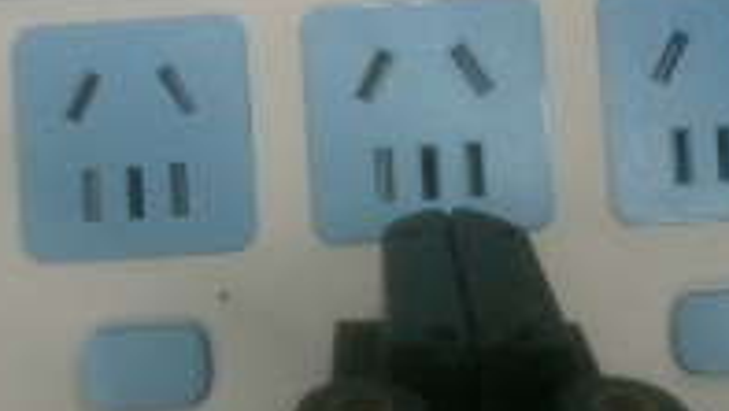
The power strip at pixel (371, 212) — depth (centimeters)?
11.4 cm
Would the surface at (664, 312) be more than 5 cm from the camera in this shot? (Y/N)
Y
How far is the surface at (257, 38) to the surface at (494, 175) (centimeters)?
3.9 cm
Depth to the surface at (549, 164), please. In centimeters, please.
11.3 cm
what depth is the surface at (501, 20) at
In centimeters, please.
11.4 cm
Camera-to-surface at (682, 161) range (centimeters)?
11.3 cm
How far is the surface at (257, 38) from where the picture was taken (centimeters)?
11.6 cm
